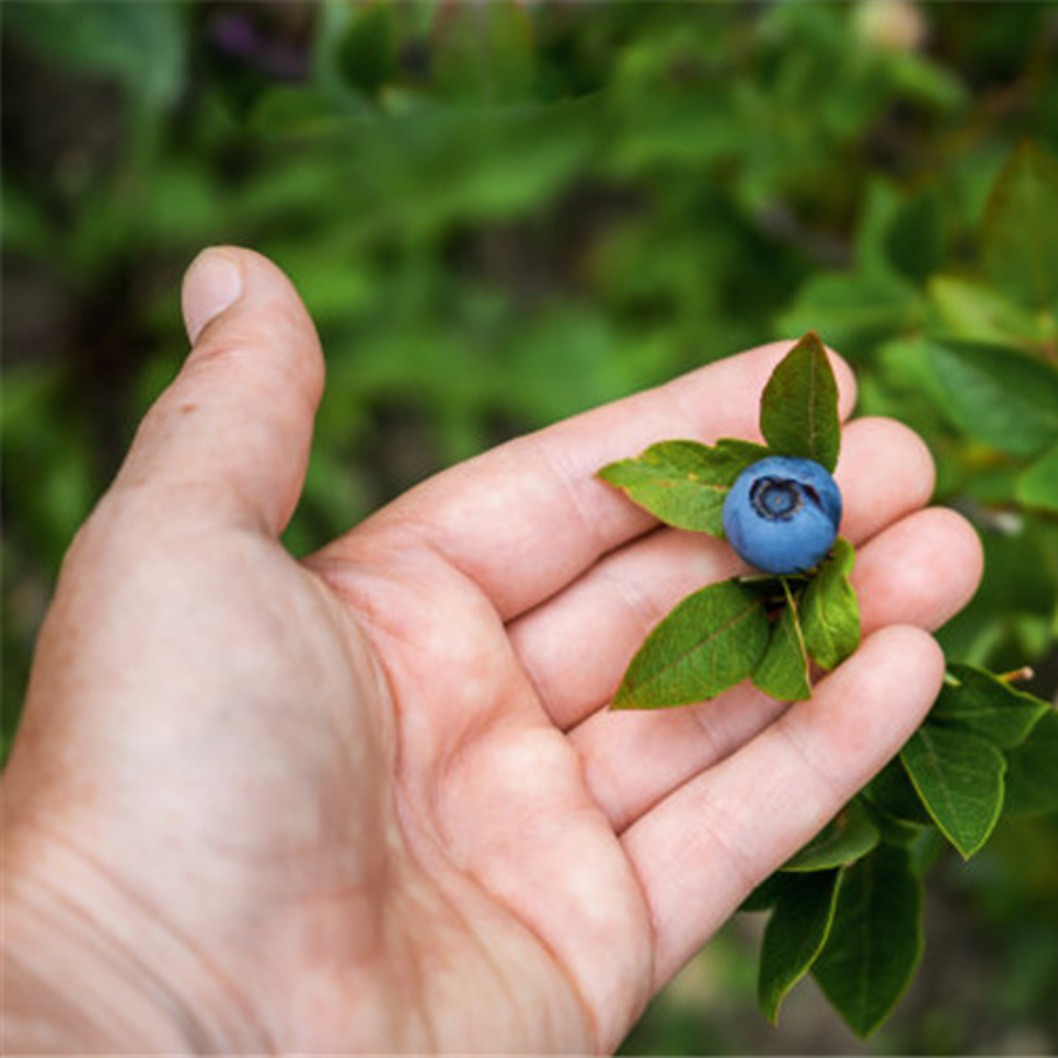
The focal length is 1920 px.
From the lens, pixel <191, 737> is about 250 mm away.
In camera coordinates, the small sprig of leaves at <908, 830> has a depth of 267 mm.
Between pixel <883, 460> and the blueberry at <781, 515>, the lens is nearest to the blueberry at <781, 515>.
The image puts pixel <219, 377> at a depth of 263 mm.
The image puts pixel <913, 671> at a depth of 263 mm.
